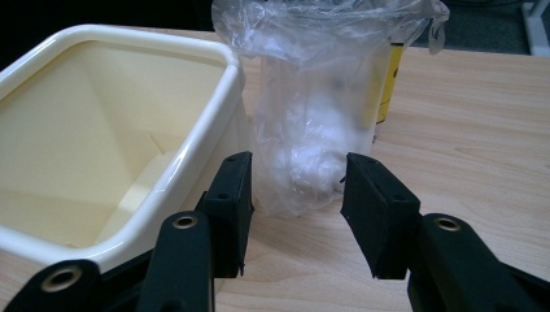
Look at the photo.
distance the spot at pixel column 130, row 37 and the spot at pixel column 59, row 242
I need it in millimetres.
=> about 179 mm
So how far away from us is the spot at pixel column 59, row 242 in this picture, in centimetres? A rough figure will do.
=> about 24 cm
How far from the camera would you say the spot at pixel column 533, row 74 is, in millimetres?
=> about 334 mm
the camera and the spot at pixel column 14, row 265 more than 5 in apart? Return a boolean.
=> true
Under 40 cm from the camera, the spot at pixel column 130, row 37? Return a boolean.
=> true
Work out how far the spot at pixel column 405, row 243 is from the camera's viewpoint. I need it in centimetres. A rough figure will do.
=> about 7 cm
